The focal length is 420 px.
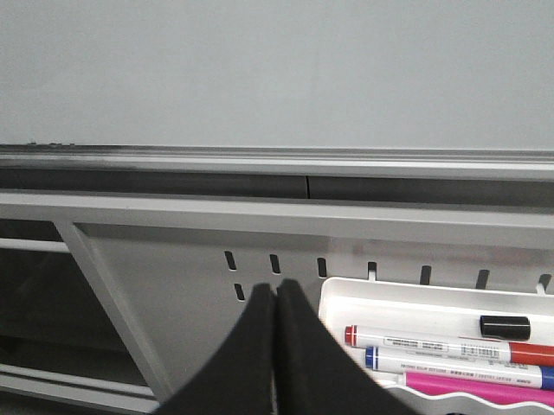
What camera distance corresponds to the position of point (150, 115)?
281mm

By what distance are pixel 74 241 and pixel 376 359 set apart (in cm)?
27.2

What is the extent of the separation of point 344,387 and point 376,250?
0.26 m

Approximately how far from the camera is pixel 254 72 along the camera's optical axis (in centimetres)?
24.7

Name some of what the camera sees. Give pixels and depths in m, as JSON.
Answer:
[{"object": "black cap", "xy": [504, 327], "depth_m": 0.308}, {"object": "blue marker", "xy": [459, 366], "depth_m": 0.291}, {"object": "white tray", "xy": [407, 298], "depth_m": 0.333}, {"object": "perforated panel", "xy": [191, 277], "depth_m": 0.390}, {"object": "red marker", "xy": [450, 345], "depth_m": 0.302}, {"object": "pink marker", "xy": [485, 390], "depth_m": 0.277}]

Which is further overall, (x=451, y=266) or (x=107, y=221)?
(x=107, y=221)

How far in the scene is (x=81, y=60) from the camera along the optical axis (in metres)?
0.26

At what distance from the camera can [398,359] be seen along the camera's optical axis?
299mm

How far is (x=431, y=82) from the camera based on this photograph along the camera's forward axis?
0.758 ft

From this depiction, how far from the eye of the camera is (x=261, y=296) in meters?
0.10

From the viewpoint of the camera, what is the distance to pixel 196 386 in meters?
0.07

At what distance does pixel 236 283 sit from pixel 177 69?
20.0cm

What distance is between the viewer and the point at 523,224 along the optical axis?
0.897 feet

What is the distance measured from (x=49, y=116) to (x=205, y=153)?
0.11 metres

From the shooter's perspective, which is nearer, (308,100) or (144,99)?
(308,100)

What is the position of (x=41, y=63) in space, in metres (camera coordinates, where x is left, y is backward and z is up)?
(0.151, -0.271, 0.086)

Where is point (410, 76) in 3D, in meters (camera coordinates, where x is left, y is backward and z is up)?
(-0.071, -0.231, 0.066)

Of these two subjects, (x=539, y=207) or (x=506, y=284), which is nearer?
(x=539, y=207)
